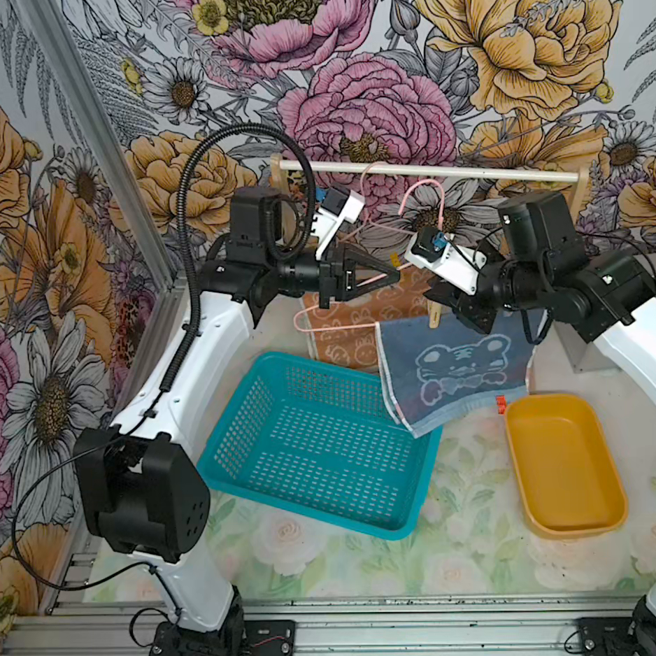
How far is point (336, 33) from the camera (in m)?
0.876
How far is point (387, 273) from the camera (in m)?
0.691
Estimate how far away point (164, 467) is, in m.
0.445
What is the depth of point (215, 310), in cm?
56.3
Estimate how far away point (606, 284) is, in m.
0.489
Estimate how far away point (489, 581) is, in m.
0.816
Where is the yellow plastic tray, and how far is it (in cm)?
(566, 468), 91.5 cm
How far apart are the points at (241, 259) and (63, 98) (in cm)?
54.7
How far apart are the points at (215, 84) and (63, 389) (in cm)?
58.6
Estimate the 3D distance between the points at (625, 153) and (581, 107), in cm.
14.7
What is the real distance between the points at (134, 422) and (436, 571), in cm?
54.7
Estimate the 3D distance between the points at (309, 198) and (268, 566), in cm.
57.0
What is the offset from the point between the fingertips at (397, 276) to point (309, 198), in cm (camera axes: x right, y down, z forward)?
-10.6, -8.9, -6.1
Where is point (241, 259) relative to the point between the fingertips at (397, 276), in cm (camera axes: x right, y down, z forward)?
-18.8, -1.5, -5.8
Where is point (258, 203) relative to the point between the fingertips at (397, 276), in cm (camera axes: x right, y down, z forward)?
-16.1, -7.8, -8.5
